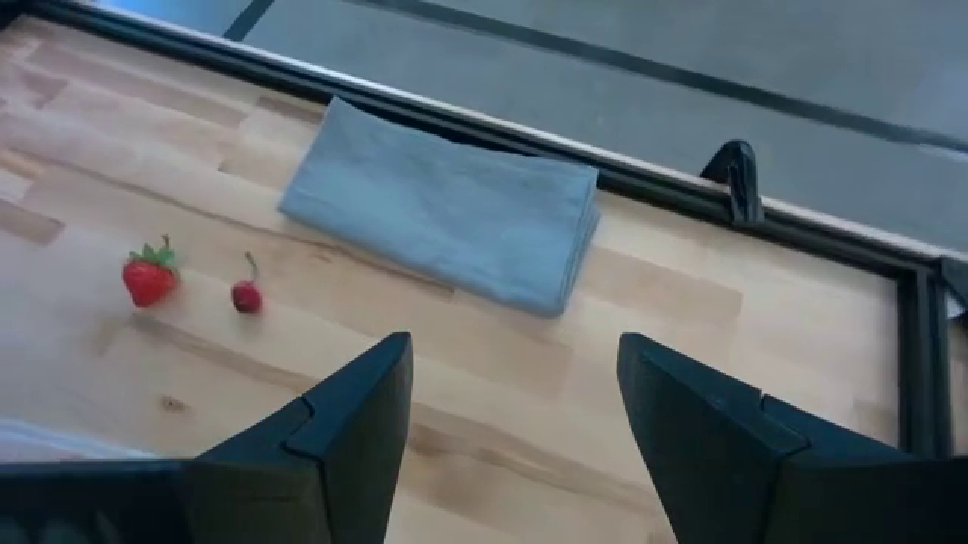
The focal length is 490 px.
Toward the grey cloth at (442, 204) in the image: is the cherry-like berry at (245, 296) moved up or down?
Options: up | down
up
Pretend the robot grabs the strawberry at (145, 275) and brings it to the grey cloth at (442, 204). Does the gripper carry it left or right in the frame?
Options: right | left
right
Taking the cherry-like berry at (245, 296) as the fixed target, in which direction, right or left, must the grey cloth at (442, 204) travel within the frame?
Options: left | right
left
